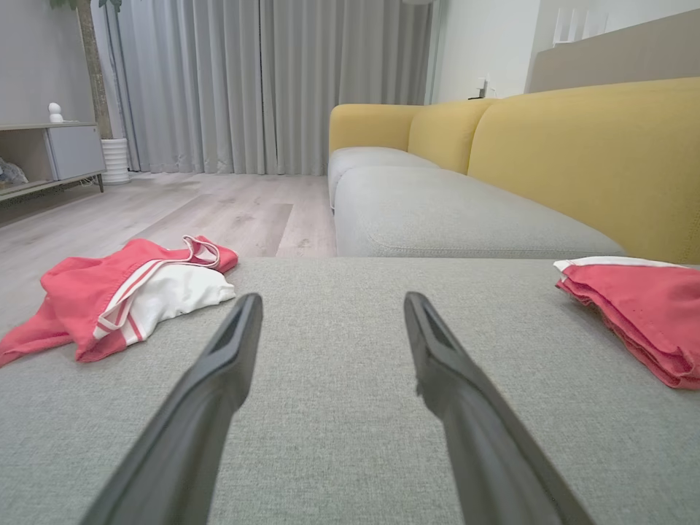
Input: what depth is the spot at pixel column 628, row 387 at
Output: 26.0 centimeters
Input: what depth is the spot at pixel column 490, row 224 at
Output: 76.4 centimeters
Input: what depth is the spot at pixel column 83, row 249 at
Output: 153.0 centimeters
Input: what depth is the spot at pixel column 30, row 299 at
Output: 109.4 centimeters
